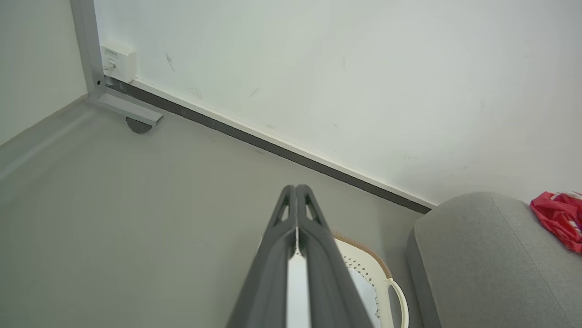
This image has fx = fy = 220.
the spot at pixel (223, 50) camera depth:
0.619 m
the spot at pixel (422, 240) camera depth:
0.626 m
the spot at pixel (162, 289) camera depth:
0.425 m
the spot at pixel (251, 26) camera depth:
0.569 m
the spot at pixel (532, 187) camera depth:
0.781 m
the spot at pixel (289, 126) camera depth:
0.754 m
